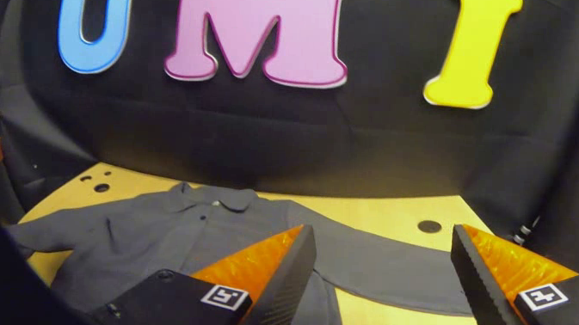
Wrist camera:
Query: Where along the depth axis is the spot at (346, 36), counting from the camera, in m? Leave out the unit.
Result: 0.430
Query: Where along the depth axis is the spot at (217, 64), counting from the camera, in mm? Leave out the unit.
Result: 485
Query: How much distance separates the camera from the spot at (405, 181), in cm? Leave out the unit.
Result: 60.7
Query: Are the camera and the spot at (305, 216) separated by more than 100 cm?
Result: no
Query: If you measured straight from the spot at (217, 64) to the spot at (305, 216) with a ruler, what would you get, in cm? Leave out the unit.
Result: 38.0
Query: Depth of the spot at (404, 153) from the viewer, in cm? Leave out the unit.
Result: 55.6
